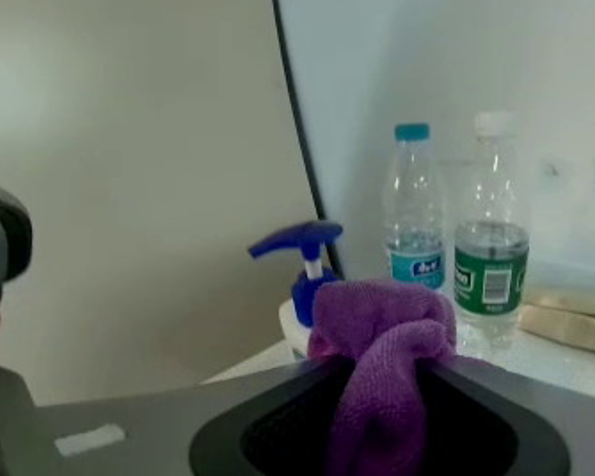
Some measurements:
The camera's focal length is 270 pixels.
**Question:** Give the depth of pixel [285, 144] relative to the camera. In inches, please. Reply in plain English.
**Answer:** In this image, the depth of pixel [285, 144] is roughly 25.0 inches.

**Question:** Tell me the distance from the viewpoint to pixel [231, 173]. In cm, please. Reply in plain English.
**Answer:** The distance from the camera to pixel [231, 173] is 59.8 centimetres.

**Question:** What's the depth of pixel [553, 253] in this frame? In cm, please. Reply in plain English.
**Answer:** From where the picture was taken, pixel [553, 253] is about 23.7 centimetres away.

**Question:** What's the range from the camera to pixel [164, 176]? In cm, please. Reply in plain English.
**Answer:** The estimated depth of pixel [164, 176] from the camera is 55.2 centimetres.

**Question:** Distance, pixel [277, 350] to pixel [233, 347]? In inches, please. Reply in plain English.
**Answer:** Taking depth into account, pixel [277, 350] and pixel [233, 347] are 14.2 inches apart.

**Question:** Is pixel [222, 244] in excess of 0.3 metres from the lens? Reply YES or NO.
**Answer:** YES

